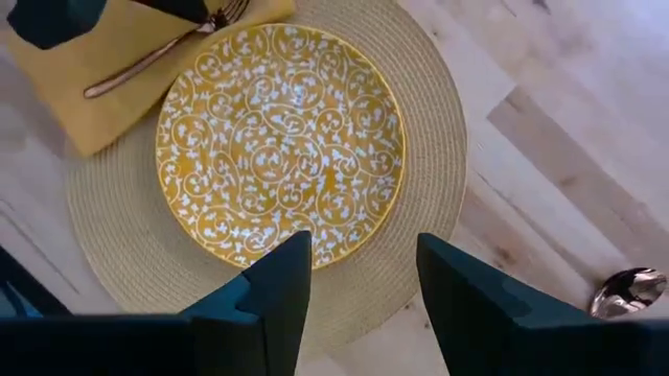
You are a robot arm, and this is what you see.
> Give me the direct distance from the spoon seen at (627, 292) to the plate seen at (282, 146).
35.5 centimeters
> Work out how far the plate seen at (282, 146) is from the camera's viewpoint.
31.6 centimeters
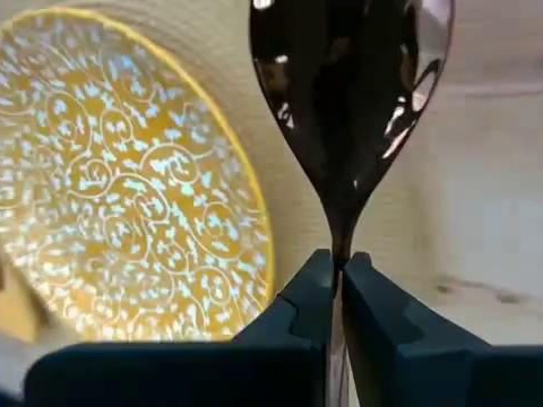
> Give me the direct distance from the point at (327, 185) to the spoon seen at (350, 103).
2.1 centimeters
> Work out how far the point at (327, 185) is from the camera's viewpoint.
9.4 centimeters
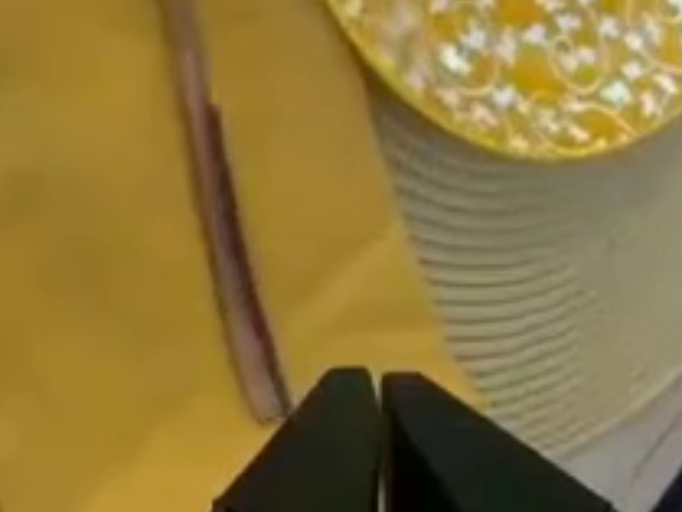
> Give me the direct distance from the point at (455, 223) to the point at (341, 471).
22.0 centimeters
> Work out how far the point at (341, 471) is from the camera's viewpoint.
7.9 centimeters
